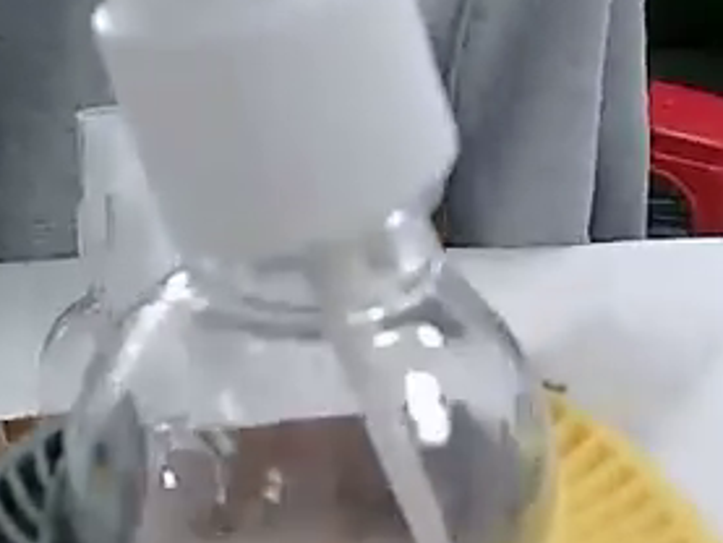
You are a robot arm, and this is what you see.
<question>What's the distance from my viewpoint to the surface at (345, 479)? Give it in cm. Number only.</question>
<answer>14</answer>
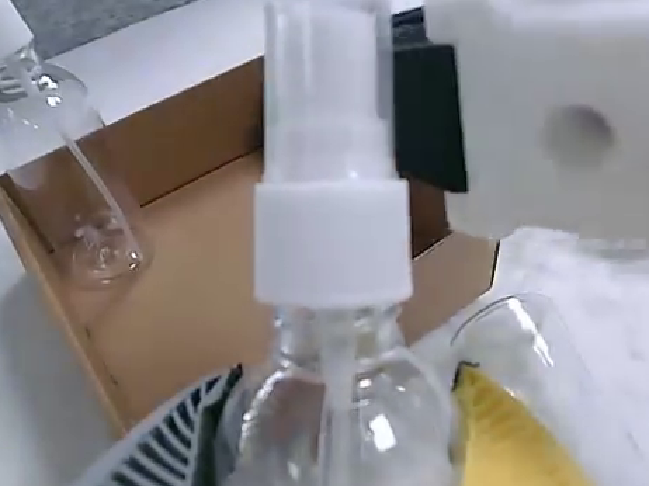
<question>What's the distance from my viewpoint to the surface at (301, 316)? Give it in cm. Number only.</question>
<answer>10</answer>
